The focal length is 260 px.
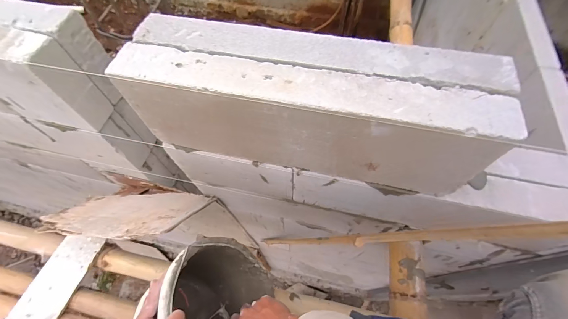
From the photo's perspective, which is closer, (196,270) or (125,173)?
(196,270)

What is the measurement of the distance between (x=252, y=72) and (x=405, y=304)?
694mm

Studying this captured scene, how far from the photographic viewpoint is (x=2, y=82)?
502mm

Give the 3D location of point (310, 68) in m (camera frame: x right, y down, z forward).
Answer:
(0.040, -0.137, 0.399)

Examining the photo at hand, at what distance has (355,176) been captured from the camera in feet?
1.671

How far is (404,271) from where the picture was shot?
736mm

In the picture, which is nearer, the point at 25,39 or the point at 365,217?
the point at 25,39

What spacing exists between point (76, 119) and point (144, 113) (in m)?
0.215

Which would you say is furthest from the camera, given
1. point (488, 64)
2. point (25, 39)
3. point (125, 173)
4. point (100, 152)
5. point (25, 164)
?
point (25, 164)

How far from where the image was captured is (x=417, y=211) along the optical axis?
59.7 cm

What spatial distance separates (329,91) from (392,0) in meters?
1.223

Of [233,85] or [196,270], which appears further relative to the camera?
[196,270]

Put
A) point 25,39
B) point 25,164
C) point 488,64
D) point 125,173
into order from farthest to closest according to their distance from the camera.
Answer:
point 25,164, point 125,173, point 25,39, point 488,64

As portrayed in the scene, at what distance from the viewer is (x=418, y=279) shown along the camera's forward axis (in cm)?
72.2

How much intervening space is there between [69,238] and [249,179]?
1.881 ft

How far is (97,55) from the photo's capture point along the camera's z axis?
1.796ft

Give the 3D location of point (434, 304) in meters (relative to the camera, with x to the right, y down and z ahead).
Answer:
(0.955, 0.921, 1.675)

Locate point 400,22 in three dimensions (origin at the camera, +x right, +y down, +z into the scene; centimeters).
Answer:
(52.5, -61.6, 118.3)

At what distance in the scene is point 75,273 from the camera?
27.83 inches

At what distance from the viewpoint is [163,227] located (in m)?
0.611

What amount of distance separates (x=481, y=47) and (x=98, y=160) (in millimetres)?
2326

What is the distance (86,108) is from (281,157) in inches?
16.92

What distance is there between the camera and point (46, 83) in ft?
1.535
